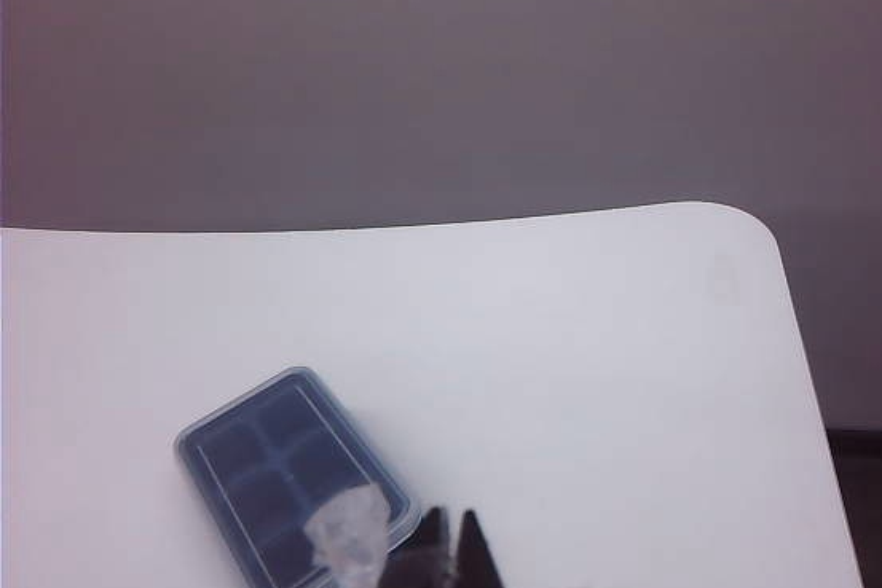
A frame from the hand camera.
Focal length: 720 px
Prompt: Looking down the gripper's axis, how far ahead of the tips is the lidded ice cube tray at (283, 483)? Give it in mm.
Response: approx. 139 mm

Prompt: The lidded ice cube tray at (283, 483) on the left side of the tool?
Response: yep

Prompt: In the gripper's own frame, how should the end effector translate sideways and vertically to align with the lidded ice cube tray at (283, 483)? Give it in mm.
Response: left by 91 mm, then down by 161 mm

